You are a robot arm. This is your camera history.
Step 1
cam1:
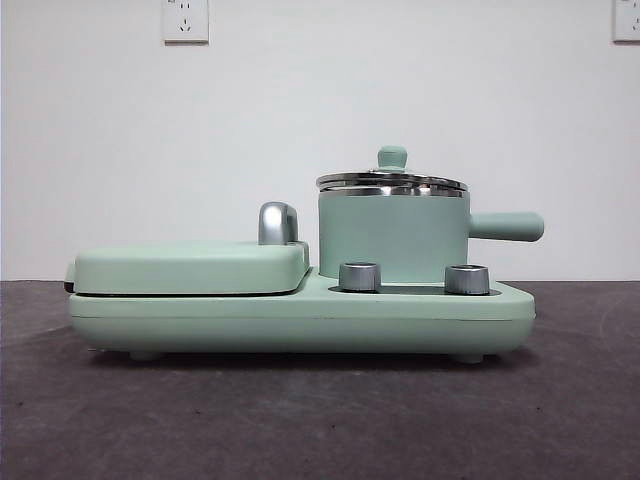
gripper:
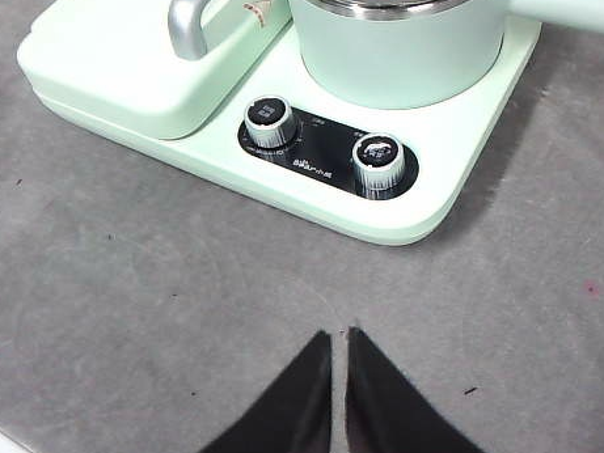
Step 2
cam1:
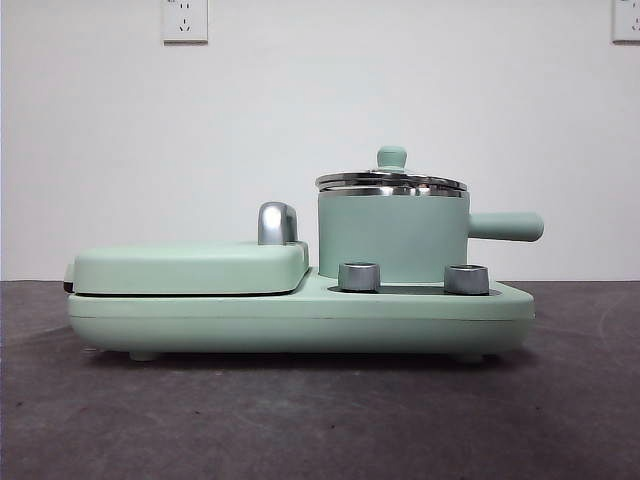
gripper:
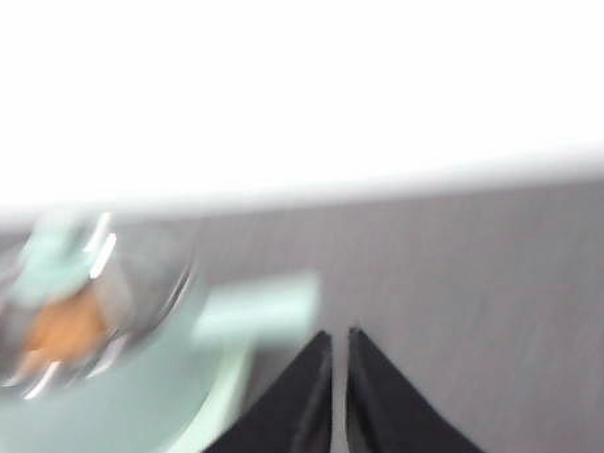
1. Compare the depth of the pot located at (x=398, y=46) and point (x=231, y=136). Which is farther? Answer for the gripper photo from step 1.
Point (x=231, y=136).
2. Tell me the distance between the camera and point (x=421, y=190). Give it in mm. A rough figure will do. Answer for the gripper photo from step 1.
Roughly 374mm.
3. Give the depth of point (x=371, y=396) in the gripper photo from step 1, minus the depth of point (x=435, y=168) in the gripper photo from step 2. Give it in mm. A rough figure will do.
-679mm.
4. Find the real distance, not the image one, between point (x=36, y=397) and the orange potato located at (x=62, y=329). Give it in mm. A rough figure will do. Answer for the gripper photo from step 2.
Roughly 46mm.
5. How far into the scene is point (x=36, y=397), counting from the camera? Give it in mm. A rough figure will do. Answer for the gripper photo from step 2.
Roughly 355mm.
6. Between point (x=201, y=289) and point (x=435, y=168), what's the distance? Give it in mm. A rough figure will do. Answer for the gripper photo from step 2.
Roughly 448mm.
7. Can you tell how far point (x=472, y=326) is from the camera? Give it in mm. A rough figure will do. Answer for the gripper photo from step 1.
Roughly 377mm.
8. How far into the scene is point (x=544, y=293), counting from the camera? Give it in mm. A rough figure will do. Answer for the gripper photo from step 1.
Roughly 380mm.
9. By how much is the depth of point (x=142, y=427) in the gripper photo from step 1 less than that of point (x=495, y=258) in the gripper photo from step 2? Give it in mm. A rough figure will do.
234mm.
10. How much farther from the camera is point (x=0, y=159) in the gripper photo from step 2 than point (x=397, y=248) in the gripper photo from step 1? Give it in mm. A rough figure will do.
418mm.
